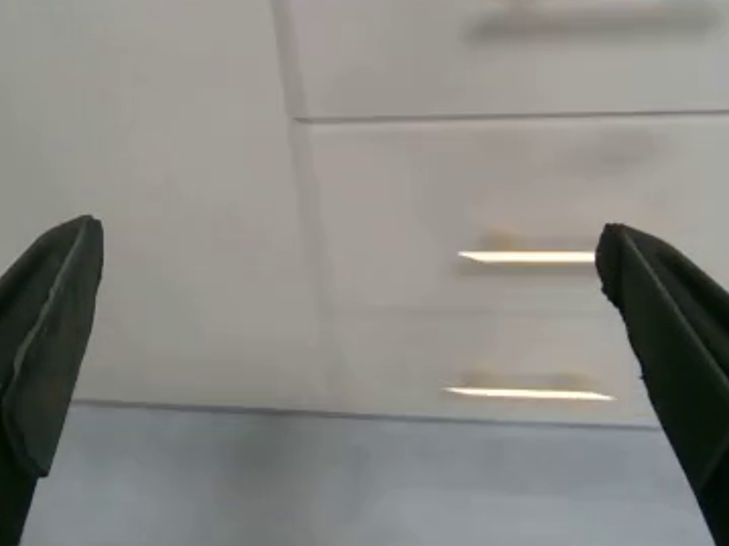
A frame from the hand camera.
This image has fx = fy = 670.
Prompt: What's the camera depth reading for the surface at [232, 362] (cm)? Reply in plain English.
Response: It's 68.3cm away.

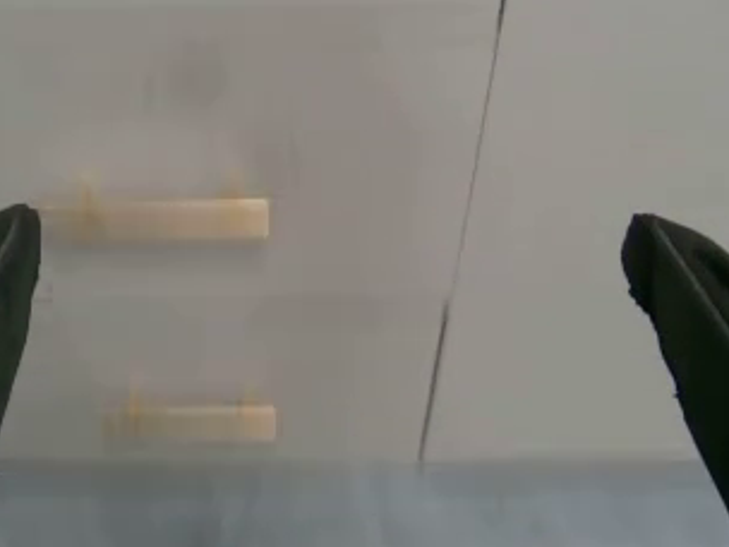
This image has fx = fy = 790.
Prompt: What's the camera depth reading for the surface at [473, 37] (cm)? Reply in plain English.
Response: It's 43.5cm away.

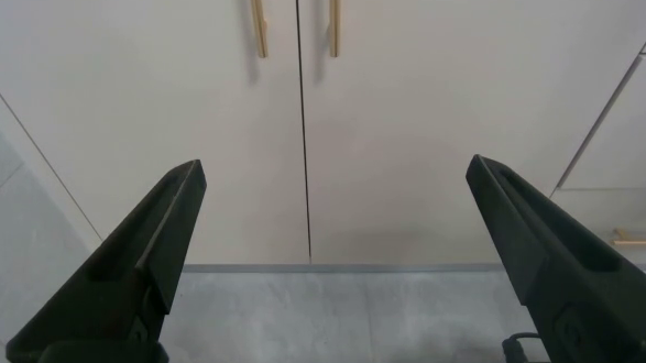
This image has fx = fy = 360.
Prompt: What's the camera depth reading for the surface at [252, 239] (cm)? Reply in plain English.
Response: It's 58.2cm away.

